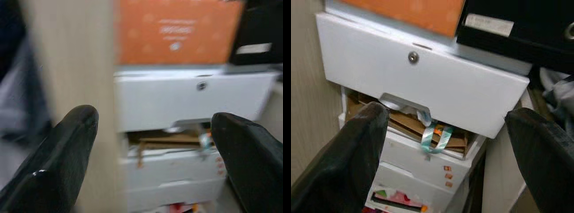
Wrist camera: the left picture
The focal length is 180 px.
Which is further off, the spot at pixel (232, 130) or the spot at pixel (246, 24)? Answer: spot at pixel (246, 24)
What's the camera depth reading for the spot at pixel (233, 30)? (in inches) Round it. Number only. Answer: 17
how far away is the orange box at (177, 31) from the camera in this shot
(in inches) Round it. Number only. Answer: 16
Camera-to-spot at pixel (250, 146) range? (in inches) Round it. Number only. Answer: 3
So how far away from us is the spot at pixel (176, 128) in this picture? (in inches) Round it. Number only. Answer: 22
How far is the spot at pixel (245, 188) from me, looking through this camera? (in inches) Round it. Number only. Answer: 3
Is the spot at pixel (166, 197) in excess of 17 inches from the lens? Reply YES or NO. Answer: YES.
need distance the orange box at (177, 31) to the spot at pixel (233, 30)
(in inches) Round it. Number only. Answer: 6
